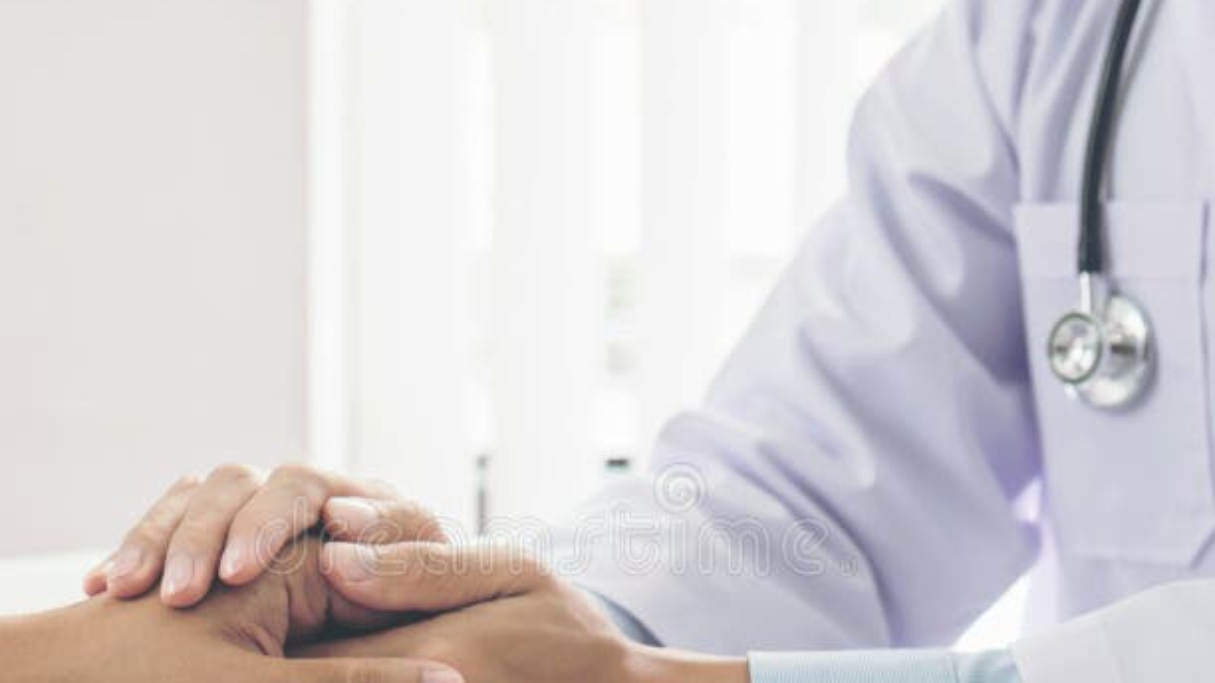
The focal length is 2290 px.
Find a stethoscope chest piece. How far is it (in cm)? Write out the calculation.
Position in the image: (1102, 350)
Edges: (1090, 280), (1112, 408)
Apparent span = √((1112 - 1090)² + (408 - 280)²) = 130 px
Actual span ≈ 5.3 cm
Distance = focal length · actual span / apparent span = 2290 · 5.3 / 130 = 93.4 cm
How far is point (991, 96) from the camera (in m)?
1.007
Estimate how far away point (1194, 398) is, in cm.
92.6
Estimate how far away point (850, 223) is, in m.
1.048
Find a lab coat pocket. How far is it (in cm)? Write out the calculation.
Position in the image: (1146, 439)
Edges: (1110, 201), (1138, 562)
Apparent span = √((1138 - 1110)² + (562 - 201)²) = 362 px
Actual span ≈ 15.0 cm
Distance = focal length · actual span / apparent span = 2290 · 15.0 / 362 = 94.9 cm
